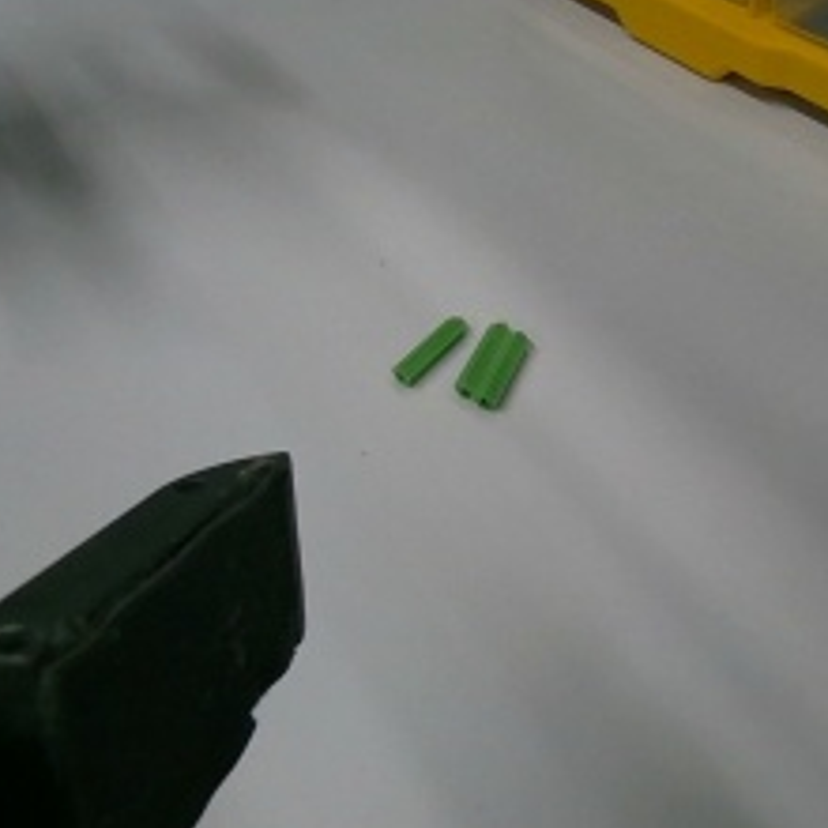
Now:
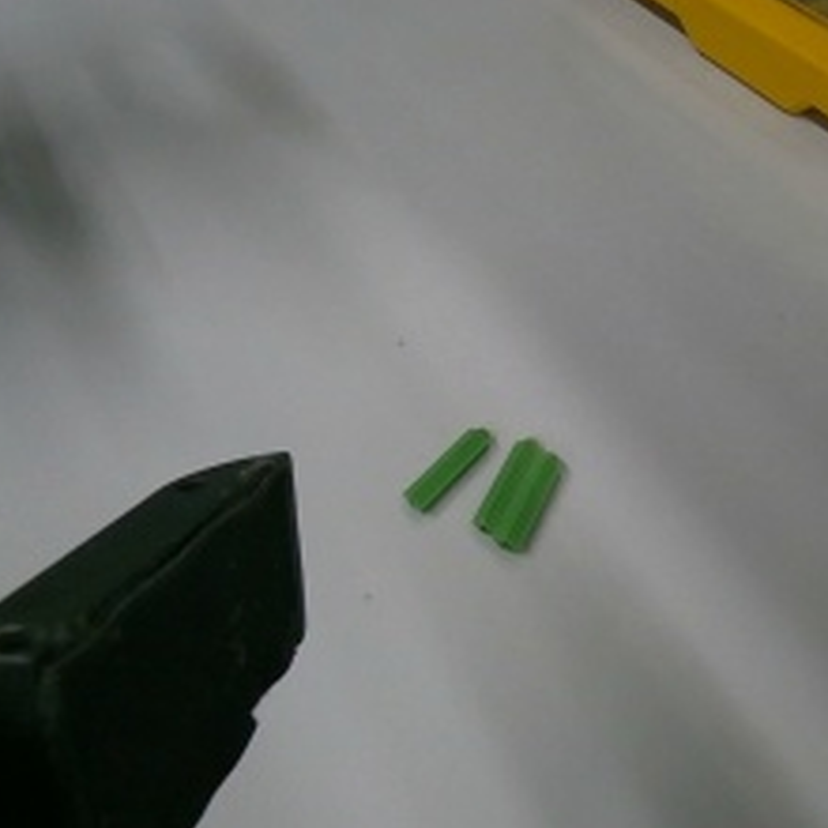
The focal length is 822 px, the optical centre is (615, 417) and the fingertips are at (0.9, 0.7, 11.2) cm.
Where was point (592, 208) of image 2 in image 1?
[546, 155]
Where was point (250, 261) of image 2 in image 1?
[244, 205]
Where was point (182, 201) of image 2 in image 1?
[179, 160]
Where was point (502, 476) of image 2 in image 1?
[477, 353]
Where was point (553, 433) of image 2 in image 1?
[520, 320]
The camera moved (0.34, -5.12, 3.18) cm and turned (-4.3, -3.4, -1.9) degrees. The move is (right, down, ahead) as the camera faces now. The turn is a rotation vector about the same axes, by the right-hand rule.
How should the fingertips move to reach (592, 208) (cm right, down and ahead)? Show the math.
Match in image 1: (546, 155)
Lens distortion: small
With the camera's turn undone = (546, 155) rotated by (4.3, 3.4, 1.9) degrees = (604, 85)
Disparity in y = 85 − 208 = -123 px
Pixels from centre = 85 − 417 = -332 px
Depth = (focal length × move down − pixels from centre × move ahead) / disparity = (822 × (-5.12) − (-332) × 3.18) / (-123) = (-4208.64 − (-1055.76)) / (-123) = -3152.88 / (-123) = 25.6 cm
Right of the camera = (x − centre x) × depth / focal length = (592 − 615) × 25.6 / 822 = -0.7 cm
Down from the camera = (y − centre y) × depth / focal length = (208 − 417) × 25.6 / 822 = -6.5 cm
From the fingertips = (right, down, depth) − fingertips = (-0.7, -6.5, 25.6) − (0.9, 0.7, 11.2) = (-1.6, -7.2, 14.4) cm
Is that point where the fingertips would close? no
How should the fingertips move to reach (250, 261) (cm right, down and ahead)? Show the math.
Match in image 1: (244, 205)
Lens distortion: small
With the camera's turn undone = (244, 205) rotated by (4.3, 3.4, 1.9) degrees = (302, 132)
Disparity in y = 132 − 261 = -129 px
Pixels from centre = 132 − 417 = -285 px
Depth = (focal length × move down − pixels from centre × move ahead) / disparity = (822 × (-5.12) − (-285) × 3.18) / (-129) = (-4208.64 − (-906.3)) / (-129) = -3302.34 / (-129) = 25.6 cm
Right of the camera = (x − centre x) × depth / focal length = (250 − 615) × 25.6 / 822 = -11.4 cm
Down from the camera = (y − centre y) × depth / focal length = (261 − 417) × 25.6 / 822 = -4.9 cm
From the fingertips = (right, down, depth) − fingertips = (-11.4, -4.9, 25.6) − (0.9, 0.7, 11.2) = (-12.3, -5.6, 14.4) cm
Is that point where the fingertips would close? no
